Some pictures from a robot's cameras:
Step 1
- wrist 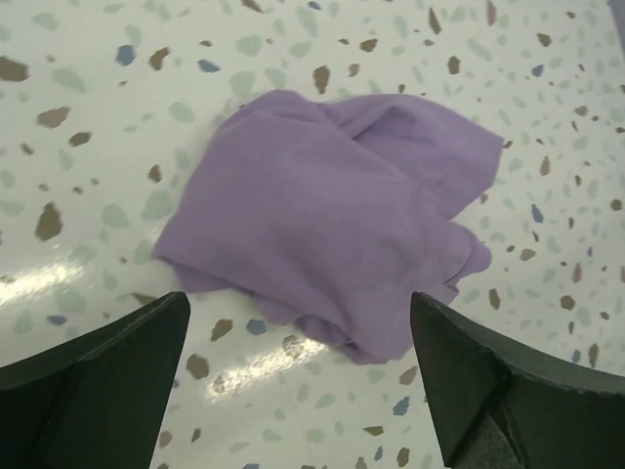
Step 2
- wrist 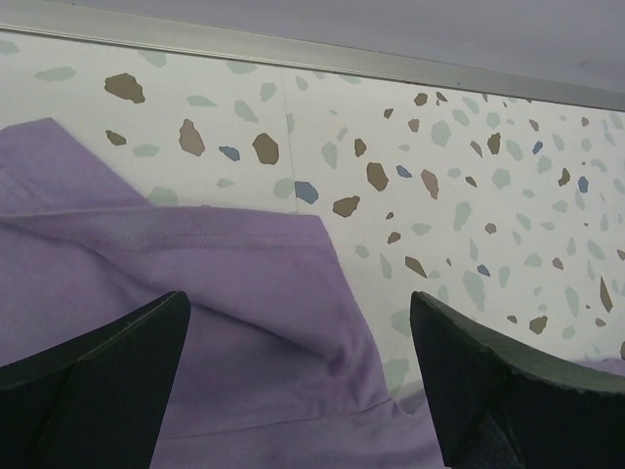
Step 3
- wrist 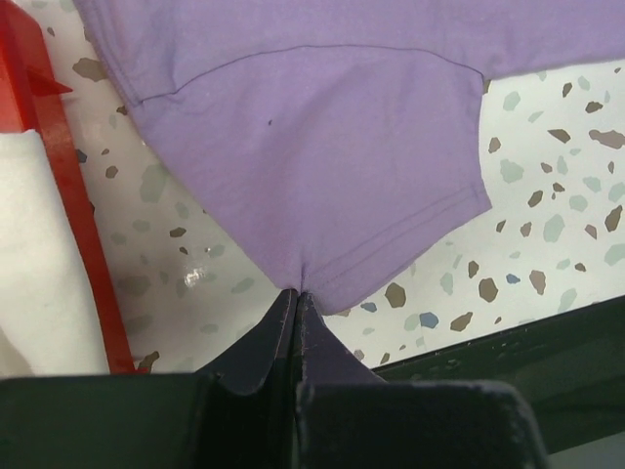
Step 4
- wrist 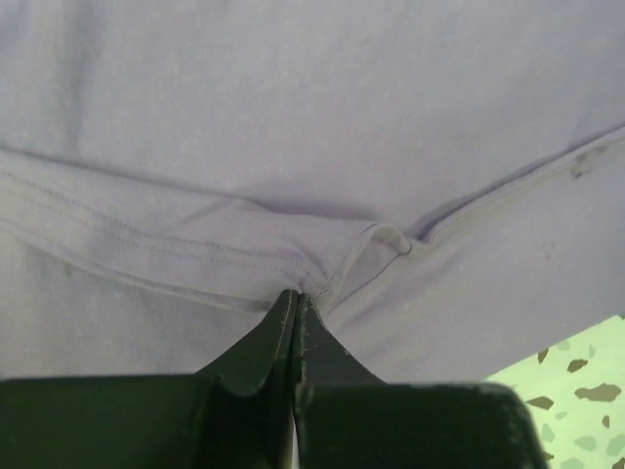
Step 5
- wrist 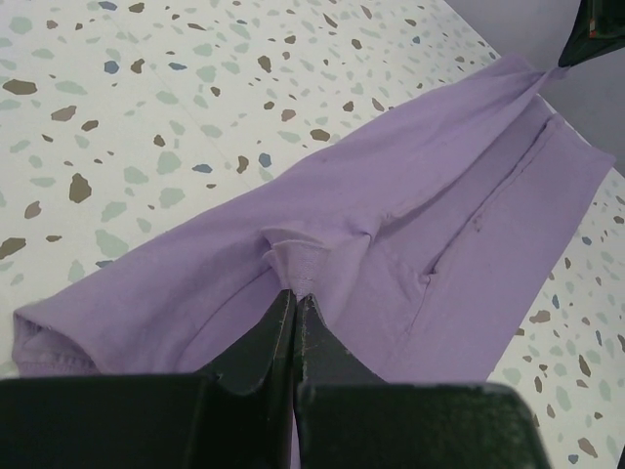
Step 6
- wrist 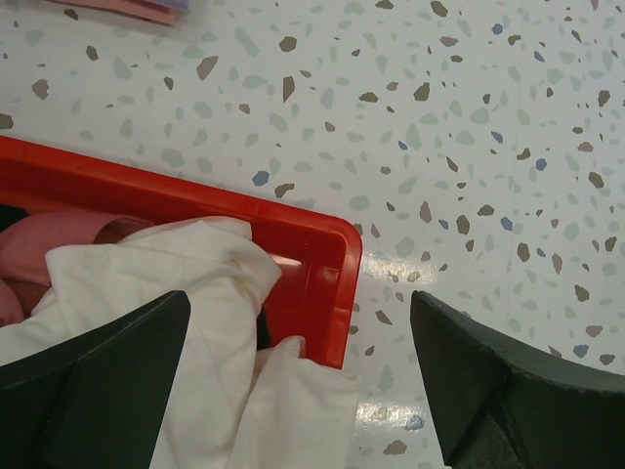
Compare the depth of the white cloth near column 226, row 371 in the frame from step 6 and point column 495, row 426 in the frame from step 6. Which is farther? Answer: the white cloth near column 226, row 371 in the frame from step 6
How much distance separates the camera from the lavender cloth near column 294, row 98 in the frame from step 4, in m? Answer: 0.179 m
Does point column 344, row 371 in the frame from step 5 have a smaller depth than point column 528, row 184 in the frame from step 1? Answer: yes
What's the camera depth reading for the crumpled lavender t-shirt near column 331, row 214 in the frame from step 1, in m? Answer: 0.227 m
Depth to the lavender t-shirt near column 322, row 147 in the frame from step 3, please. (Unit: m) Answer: 0.241 m
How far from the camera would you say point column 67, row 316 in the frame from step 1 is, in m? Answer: 0.248 m
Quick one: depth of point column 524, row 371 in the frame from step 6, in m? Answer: 0.073 m
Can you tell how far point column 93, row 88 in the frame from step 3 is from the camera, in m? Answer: 0.225 m
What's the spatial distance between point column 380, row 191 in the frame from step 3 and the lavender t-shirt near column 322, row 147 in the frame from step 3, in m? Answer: 0.047 m
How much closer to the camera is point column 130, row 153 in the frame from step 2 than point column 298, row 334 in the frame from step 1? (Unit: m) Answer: 0.111 m
